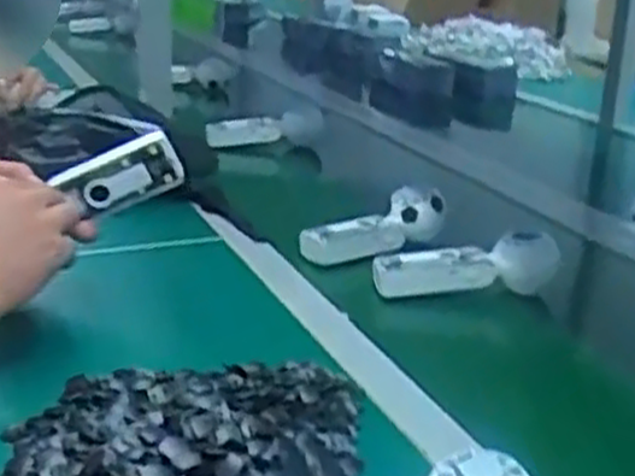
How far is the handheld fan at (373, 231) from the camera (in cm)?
98.2
